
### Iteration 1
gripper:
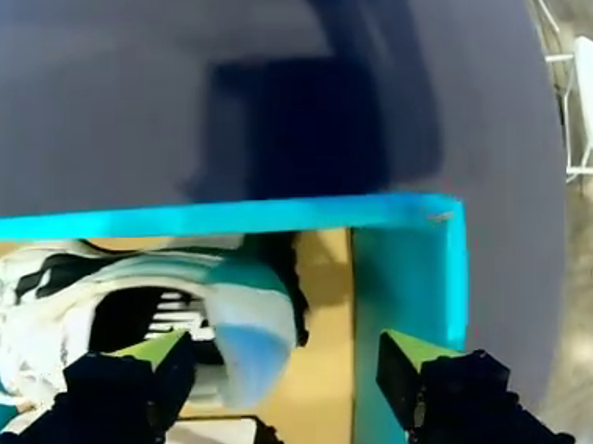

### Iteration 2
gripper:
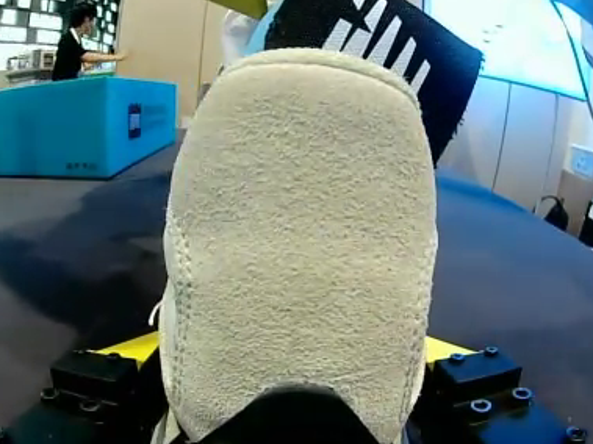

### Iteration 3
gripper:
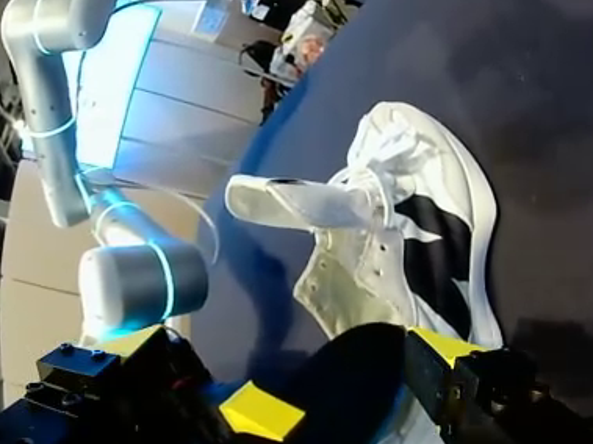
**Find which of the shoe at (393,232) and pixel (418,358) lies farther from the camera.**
The shoe at (393,232).

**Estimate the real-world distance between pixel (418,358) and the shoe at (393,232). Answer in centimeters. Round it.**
11 cm.

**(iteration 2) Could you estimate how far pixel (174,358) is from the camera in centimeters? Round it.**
7 cm.

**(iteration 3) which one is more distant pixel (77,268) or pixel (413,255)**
Pixel (77,268).

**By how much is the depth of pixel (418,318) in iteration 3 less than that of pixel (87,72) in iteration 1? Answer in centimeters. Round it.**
6 cm.

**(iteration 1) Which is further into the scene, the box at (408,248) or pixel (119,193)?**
Pixel (119,193).

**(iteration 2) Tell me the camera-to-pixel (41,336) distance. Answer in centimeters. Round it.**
13 cm.

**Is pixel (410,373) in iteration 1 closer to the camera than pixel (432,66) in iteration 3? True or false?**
True.

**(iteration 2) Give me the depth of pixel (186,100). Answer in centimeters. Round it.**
236 cm.

